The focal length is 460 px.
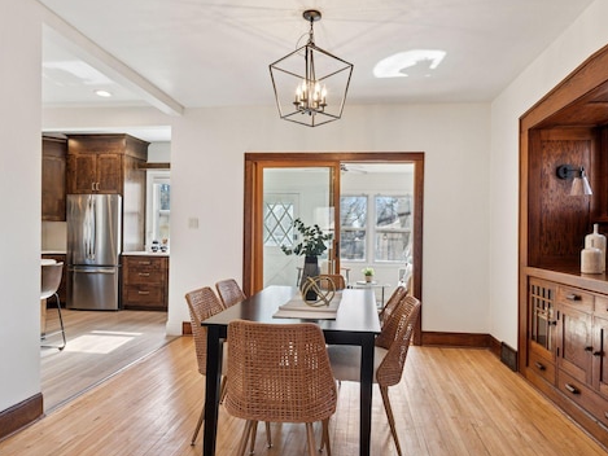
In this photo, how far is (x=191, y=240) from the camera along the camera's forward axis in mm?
5358

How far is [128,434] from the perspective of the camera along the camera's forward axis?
273 centimetres

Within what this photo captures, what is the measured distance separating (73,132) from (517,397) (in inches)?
257

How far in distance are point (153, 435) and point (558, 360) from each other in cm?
272

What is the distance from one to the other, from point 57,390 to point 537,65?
448cm

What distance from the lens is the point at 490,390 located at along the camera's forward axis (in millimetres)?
3470

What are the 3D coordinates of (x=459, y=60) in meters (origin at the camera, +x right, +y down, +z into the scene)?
(1.27, -1.37, 3.74)

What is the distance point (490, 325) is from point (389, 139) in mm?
2299

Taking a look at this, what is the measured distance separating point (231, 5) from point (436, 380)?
3.17 m

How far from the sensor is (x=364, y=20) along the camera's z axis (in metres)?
3.07

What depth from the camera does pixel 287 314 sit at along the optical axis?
97.5 inches

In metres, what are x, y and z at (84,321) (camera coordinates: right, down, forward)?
(-2.82, 1.22, 6.05)

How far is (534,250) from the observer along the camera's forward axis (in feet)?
12.5

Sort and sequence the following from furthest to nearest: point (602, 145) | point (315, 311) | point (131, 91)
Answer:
point (131, 91), point (602, 145), point (315, 311)

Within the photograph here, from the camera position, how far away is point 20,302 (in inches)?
112

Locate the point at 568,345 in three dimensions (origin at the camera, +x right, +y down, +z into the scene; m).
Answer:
(1.79, 0.79, 3.01)

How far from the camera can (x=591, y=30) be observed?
279 centimetres

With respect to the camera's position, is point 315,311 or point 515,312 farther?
point 515,312

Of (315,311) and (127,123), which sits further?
(127,123)

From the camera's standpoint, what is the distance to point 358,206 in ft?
27.3

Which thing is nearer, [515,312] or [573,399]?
[573,399]

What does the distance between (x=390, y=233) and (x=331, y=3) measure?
18.7 feet

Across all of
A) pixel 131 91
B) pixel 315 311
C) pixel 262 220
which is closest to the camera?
pixel 315 311
